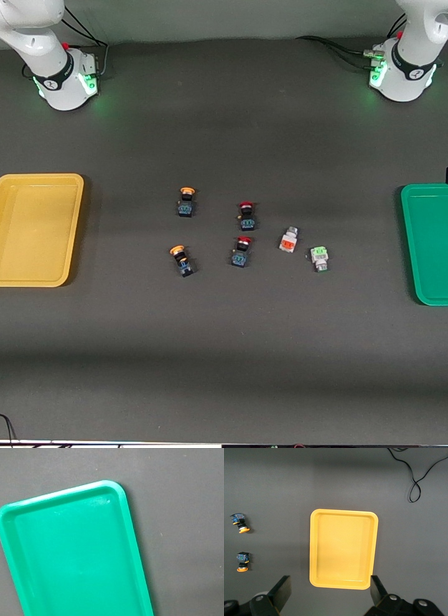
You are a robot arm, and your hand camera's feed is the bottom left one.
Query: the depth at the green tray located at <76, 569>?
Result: 0.577 m
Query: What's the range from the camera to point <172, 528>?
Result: 0.533 m
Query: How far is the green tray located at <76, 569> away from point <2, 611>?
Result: 0.200 m
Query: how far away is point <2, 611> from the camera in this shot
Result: 0.620 m
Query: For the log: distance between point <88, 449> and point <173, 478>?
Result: 0.171 m
